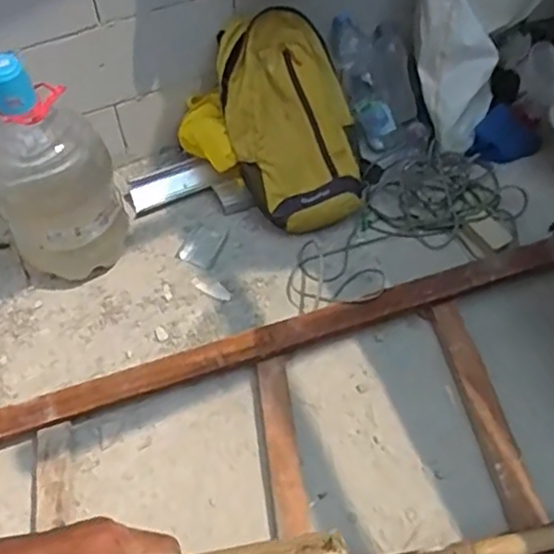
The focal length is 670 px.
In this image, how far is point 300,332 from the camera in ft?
4.389

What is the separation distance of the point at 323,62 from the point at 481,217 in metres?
0.514

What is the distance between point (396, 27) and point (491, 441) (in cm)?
102.1

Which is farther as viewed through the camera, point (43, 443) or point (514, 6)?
point (514, 6)

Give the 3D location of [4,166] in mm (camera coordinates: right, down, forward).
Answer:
(-496, -200, 1215)

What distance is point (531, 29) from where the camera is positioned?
1.962 meters

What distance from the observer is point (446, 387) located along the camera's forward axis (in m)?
1.340

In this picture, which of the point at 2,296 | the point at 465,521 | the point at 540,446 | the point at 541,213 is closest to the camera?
the point at 465,521

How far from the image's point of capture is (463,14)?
61.18 inches

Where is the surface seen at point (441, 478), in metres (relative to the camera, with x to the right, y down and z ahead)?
(0.307, 0.377, 1.263)

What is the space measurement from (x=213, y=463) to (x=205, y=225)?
22.39 inches

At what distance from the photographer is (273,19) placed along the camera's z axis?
1.496 m

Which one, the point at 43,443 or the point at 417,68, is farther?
the point at 417,68

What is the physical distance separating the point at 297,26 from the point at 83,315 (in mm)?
805

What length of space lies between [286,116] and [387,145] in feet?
1.183

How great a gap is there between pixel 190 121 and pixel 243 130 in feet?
0.468

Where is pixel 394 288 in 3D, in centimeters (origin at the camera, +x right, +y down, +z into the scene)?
(24.3, 2.4, 139.3)

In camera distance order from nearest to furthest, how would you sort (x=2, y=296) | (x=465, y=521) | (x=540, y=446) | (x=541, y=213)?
(x=465, y=521), (x=540, y=446), (x=2, y=296), (x=541, y=213)

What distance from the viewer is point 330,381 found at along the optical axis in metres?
1.373

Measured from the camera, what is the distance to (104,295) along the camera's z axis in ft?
4.882

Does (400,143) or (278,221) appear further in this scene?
(400,143)

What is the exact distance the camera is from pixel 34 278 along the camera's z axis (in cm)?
154.0

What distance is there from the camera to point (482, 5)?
1.540 meters
